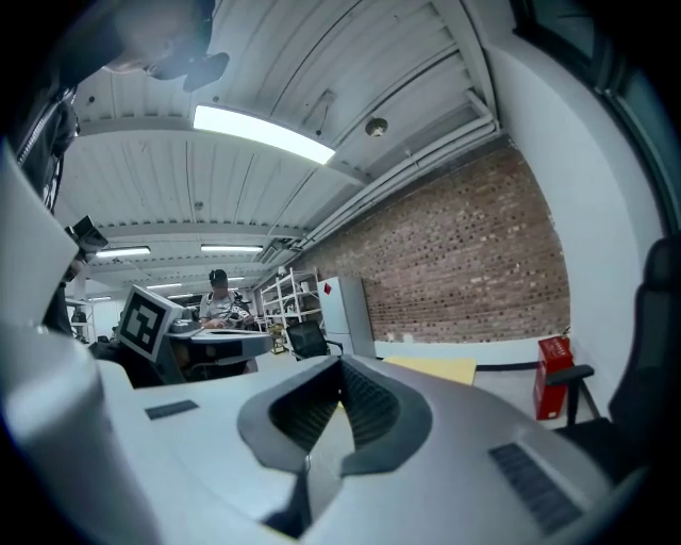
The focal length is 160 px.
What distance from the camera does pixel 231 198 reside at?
6.403ft

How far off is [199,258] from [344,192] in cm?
409.0

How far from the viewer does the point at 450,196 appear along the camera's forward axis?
159.4cm

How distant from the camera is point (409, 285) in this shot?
2.10 m

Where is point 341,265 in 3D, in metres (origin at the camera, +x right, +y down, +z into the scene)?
(-0.024, -0.173, 3.058)

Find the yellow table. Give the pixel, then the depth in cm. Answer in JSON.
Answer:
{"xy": [433, 370], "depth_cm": 72.8}

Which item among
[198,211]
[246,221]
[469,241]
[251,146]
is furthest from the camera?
[246,221]

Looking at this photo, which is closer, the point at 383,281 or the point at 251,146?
the point at 251,146

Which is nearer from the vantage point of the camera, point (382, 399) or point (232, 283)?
point (382, 399)

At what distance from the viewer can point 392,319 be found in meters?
2.31

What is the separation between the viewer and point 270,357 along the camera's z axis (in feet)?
12.31

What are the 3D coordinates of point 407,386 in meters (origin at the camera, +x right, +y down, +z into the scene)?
(0.036, 0.063, 0.076)

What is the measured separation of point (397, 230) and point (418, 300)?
3.308ft

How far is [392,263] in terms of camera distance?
226.8cm

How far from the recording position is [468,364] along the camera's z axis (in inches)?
25.84

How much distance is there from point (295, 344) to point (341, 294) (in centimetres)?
89.8

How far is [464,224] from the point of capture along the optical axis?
1525mm

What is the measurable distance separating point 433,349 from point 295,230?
3314 millimetres
